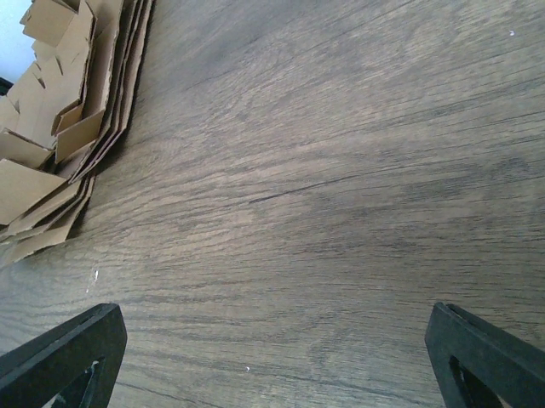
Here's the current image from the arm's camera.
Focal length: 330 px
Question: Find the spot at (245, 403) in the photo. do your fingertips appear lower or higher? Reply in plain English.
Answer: The fingertips are higher in the photo.

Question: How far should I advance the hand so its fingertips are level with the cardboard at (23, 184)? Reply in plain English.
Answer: Ignoring sideways offset, the cardboard at (23, 184) is ahead of the fingertips along the approach axis by 10.4 in.

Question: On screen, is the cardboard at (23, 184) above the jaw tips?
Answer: Yes.

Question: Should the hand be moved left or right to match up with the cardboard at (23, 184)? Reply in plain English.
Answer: With respect to the fingers, the cardboard at (23, 184) is located on the left.

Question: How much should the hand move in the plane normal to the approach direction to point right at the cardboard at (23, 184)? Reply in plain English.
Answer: The alignment correction needed for the cardboard at (23, 184) in the end effector's frame is 11.0 in left and 2.5 in down.

